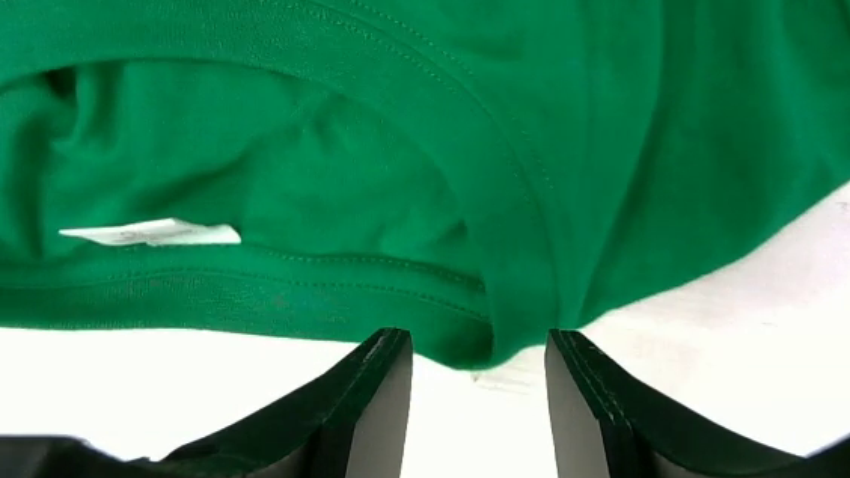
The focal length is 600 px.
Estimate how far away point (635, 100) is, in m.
0.151
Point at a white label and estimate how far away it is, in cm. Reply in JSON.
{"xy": [158, 232], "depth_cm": 17.3}
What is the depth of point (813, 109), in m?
0.148
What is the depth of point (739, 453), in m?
0.068
